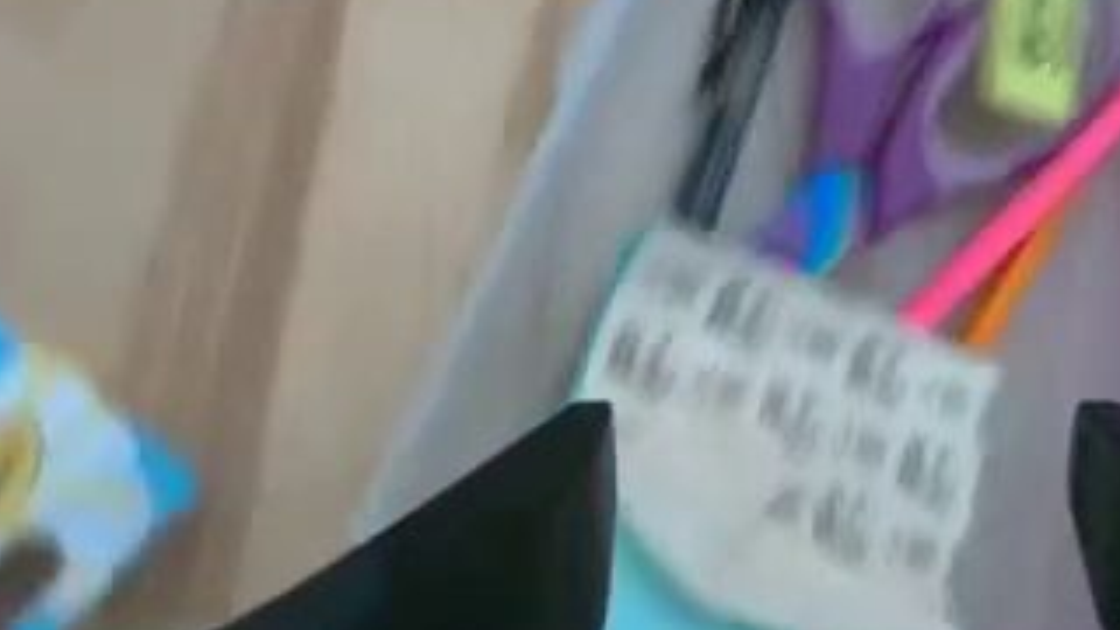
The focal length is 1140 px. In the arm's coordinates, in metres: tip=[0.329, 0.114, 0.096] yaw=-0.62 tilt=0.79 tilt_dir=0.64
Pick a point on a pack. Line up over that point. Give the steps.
Pack: at (782, 439)
Going straight down, the gripper lands at: (650, 545)
Gap right in the image ≈ 0.023 m
Gap up in the image ≈ 0.019 m
Image right, in the arm's axes = (cos(yaw), sin(yaw)) = (cos(-0.62), sin(-0.62)) = (0.814, -0.581)
Image up, in the arm's axes = (-sin(yaw), cos(yaw)) = (0.581, 0.814)
Move = gap right × image right + gap up × image up = 0.023 × (0.814, -0.581) + 0.019 × (0.581, 0.814) = (0.030, 0.002) m
Goal = tip + move = (0.329, 0.114) + (0.030, 0.002) = (0.359, 0.116) m
Distance to move = √(0.030² + 0.002²) = 0.030 m
Lined up before the move (within 0.02 m)? 0.030 ≥ 0.02, so no
